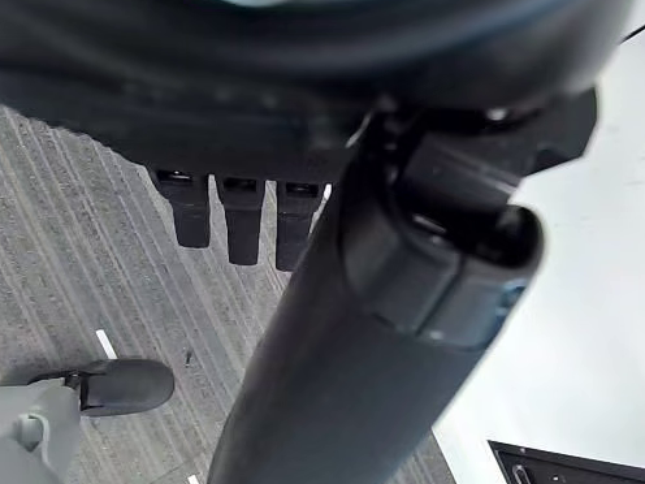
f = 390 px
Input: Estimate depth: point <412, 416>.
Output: 3 inches
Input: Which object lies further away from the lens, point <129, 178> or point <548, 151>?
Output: Point <129, 178>
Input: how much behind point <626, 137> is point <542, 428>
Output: 7 inches
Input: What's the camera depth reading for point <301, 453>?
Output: 3 inches
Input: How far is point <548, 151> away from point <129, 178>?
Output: 25 inches
